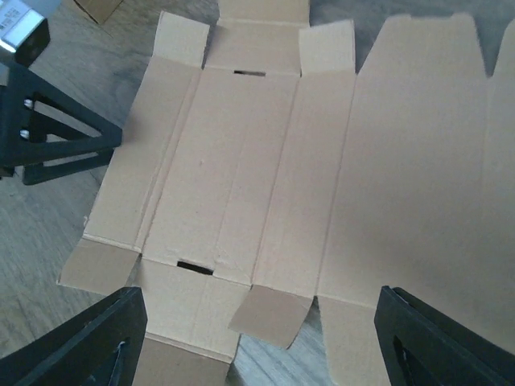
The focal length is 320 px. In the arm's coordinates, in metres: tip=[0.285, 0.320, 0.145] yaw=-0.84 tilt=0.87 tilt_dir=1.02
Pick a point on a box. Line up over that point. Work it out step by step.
Box: at (278, 178)
Where the gripper would land: (323, 312)
Offset right in the image ≈ -0.027 m
Offset up in the image ≈ 0.100 m
Image right, in the arm's axes = (cos(yaw), sin(yaw)) = (cos(-0.84), sin(-0.84)) = (0.667, -0.745)
Image up, in the arm's axes = (-sin(yaw), cos(yaw)) = (0.745, 0.667)
Move = offset right × image right + offset up × image up = -0.027 × (0.667, -0.745) + 0.100 × (0.745, 0.667) = (0.056, 0.087) m
Target = tip + move = (0.285, 0.320) + (0.056, 0.087) = (0.341, 0.407) m
Length of the move = √(0.056² + 0.087²) = 0.103 m
Lined up before moving (within 0.02 m)? 0.103 ≥ 0.02, so no
